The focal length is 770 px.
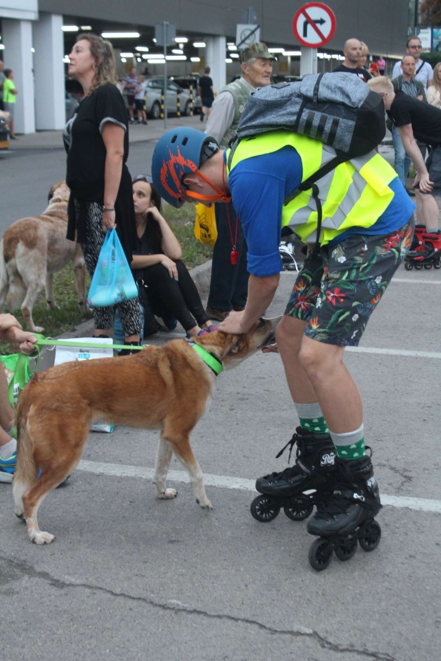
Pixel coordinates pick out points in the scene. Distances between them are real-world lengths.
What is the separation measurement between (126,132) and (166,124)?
26.0 meters

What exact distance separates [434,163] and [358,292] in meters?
5.99

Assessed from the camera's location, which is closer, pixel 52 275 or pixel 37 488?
pixel 37 488

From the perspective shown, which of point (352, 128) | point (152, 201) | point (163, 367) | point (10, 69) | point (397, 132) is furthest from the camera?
point (10, 69)

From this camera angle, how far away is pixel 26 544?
3328 millimetres

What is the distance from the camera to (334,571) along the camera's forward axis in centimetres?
310

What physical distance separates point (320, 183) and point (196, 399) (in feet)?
3.92

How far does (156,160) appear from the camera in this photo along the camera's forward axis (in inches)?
124

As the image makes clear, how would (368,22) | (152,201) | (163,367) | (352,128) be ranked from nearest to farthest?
1. (352,128)
2. (163,367)
3. (152,201)
4. (368,22)

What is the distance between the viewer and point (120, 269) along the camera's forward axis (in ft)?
16.1

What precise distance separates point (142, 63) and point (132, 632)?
51.4 metres

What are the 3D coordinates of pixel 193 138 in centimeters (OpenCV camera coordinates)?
(-11, -75, 303)

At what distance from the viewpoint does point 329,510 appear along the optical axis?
3.15 metres

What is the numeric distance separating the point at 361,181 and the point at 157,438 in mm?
2144

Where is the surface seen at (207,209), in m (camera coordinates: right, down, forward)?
(-0.10, -0.96, 6.17)

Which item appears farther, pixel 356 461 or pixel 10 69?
pixel 10 69

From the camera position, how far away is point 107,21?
101 ft

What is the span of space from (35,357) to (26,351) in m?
0.14

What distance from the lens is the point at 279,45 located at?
4428 centimetres

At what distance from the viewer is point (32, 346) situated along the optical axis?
11.9ft

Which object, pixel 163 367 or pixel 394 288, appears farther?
pixel 394 288

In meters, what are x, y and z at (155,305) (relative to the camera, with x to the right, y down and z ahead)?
(-0.50, -0.19, 5.99)

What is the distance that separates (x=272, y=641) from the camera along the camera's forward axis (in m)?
2.66
